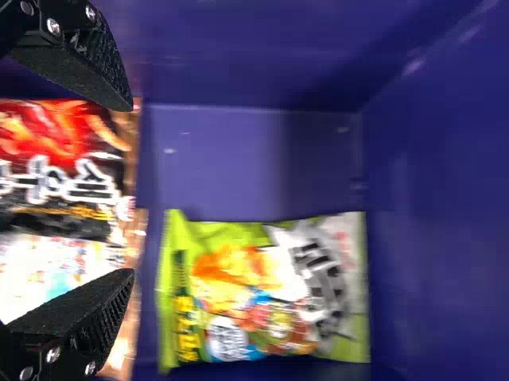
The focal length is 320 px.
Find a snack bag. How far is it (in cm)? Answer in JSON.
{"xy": [250, 291], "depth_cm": 31.6}
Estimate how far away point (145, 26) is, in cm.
25.5
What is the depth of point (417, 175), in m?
0.30
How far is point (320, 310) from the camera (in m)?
0.33
